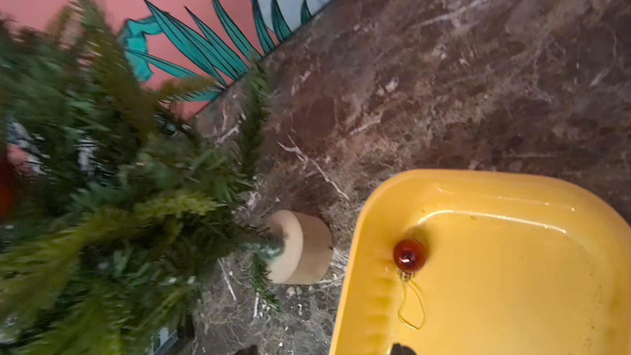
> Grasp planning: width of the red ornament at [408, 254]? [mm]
27 millimeters, roughly.
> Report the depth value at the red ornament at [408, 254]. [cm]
Approximately 25.6 centimeters.
